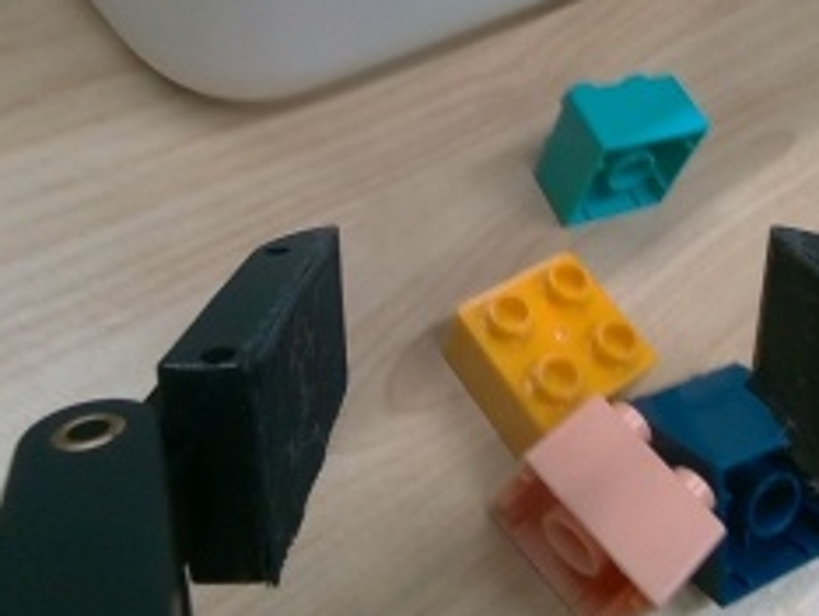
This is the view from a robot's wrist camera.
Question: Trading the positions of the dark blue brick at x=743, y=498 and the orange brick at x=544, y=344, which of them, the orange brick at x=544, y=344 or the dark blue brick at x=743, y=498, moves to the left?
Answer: the dark blue brick

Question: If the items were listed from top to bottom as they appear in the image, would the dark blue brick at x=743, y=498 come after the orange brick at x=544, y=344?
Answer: yes

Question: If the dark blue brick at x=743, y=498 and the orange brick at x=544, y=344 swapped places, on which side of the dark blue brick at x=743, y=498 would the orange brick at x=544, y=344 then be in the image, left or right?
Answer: right

